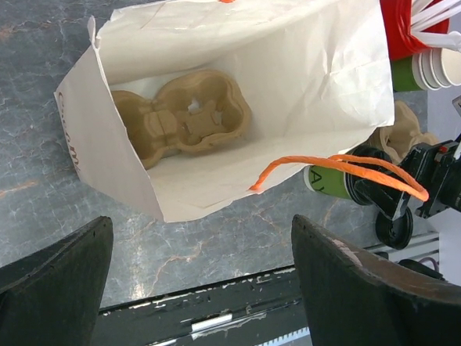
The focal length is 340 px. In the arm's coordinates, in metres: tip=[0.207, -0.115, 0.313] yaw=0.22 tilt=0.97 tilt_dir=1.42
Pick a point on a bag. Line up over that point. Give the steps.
Bag: pixel (297, 45)
Spot straight below the gripper: (161, 212)
Error right in the image: about 0.167 m
Error up in the image: about 0.147 m
Image right, in the arm's axes = (cos(yaw), sin(yaw)) = (cos(0.22), sin(0.22)) = (0.976, 0.218)
Image up, in the arm's axes = (-sin(yaw), cos(yaw)) = (-0.218, 0.976)
Move = error right * image right + error up * image up = 0.167 * (0.976, 0.218) + 0.147 * (-0.218, 0.976) = (0.131, 0.180) m
New position = tip + move = (0.207, -0.115) + (0.131, 0.180) = (0.338, 0.065) m
Distance to move = sqrt(0.131^2 + 0.180^2) = 0.223 m
Lined up before the move (within 0.02 m)? 0.223 >= 0.02, so no
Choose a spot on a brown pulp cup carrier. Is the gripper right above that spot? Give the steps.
Brown pulp cup carrier: pixel (196, 116)
Spot straight below the gripper: (161, 212)
Error right in the image: about 0.138 m
Error up in the image: about 0.102 m
Image right, in the arm's axes = (cos(yaw), sin(yaw)) = (cos(0.22), sin(0.22)) = (0.976, 0.218)
Image up, in the arm's axes = (-sin(yaw), cos(yaw)) = (-0.218, 0.976)
Move = error right * image right + error up * image up = 0.138 * (0.976, 0.218) + 0.102 * (-0.218, 0.976) = (0.112, 0.130) m
New position = tip + move = (0.207, -0.115) + (0.112, 0.130) = (0.319, 0.015) m
Distance to move = sqrt(0.112^2 + 0.130^2) = 0.172 m
Lined up (within 0.02 m)? 0.172 >= 0.02, so no
